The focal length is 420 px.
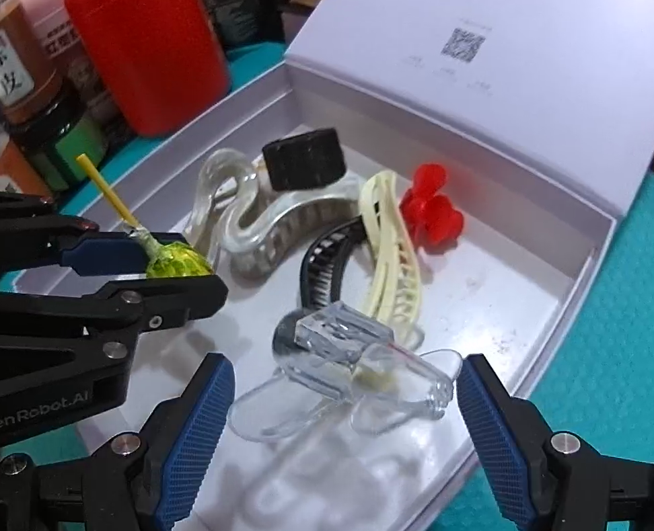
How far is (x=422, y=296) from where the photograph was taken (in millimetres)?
204

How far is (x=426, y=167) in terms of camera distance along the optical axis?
20.6 cm

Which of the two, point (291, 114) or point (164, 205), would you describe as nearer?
point (164, 205)

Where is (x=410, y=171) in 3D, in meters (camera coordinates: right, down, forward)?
(0.049, -0.056, 0.236)

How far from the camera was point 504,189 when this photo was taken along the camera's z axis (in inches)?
7.46

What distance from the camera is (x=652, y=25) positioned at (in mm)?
134

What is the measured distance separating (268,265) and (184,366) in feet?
0.232

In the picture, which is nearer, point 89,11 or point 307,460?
point 307,460

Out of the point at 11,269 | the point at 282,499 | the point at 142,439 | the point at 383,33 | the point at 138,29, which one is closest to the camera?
the point at 142,439

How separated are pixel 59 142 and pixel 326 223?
0.777 feet

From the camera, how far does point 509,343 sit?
0.184m

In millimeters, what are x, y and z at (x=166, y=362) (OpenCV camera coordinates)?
(-86, 53, 207)

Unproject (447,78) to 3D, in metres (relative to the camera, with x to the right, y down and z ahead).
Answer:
(0.061, -0.095, 0.190)

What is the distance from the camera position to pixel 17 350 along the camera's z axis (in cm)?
7.8

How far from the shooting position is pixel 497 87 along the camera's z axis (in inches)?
6.94

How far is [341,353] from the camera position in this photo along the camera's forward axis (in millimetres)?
105

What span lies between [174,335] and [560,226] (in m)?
0.208

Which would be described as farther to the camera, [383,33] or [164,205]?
[164,205]

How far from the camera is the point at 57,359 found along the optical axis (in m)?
0.088

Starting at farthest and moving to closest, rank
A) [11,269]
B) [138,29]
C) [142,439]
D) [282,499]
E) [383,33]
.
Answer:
[138,29], [383,33], [282,499], [11,269], [142,439]

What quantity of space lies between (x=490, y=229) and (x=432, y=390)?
0.461 feet

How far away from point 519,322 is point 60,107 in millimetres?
354
